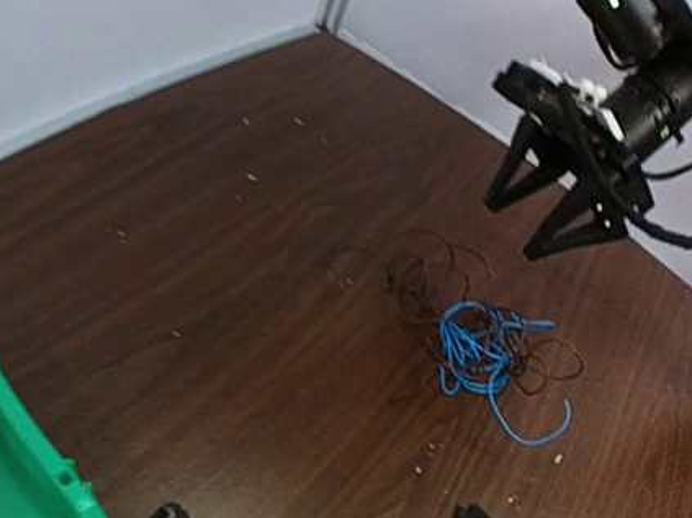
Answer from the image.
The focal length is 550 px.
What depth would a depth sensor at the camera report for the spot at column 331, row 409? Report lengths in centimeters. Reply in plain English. The estimated depth of the spot at column 331, row 409 from the camera is 36.9 cm.
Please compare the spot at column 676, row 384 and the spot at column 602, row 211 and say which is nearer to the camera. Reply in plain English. Comparing the spot at column 676, row 384 and the spot at column 602, row 211, the smaller distance from the camera belongs to the spot at column 602, row 211.
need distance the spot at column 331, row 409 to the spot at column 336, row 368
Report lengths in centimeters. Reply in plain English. The direct distance between the spot at column 331, row 409 and the spot at column 336, row 368 works out to 3.3 cm.
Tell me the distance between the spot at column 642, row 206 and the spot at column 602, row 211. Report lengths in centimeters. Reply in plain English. Between the spot at column 642, row 206 and the spot at column 602, row 211, the distance is 3.3 cm.
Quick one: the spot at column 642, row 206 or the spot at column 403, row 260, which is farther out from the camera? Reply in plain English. For the spot at column 403, row 260 versus the spot at column 642, row 206, the deeper object is the spot at column 403, row 260.
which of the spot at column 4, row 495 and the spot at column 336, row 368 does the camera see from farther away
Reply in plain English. When the spot at column 4, row 495 and the spot at column 336, row 368 are compared by camera distance, the farther is the spot at column 336, row 368.
